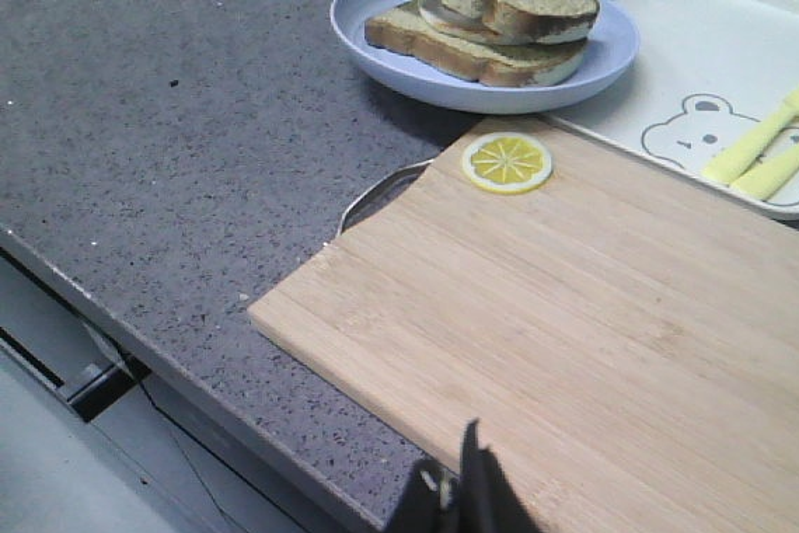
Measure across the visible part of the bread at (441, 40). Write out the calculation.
True span ≈ 15.4 cm
Opposite edges: (366, 24), (573, 70)
Apparent span = √((573 - 366)² + (70 - 24)²) = 212 px
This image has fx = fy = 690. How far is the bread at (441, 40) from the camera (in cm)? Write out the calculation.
Depth = focal length · true span / apparent span = 690 · 15.4 / 212 = 50.1 cm
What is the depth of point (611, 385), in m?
0.337
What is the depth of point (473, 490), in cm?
9.8
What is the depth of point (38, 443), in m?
1.278
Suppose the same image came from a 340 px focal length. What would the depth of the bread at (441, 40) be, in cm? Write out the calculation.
Depth = focal length · true span / apparent span = 340 · 15.4 / 212 = 24.7 cm
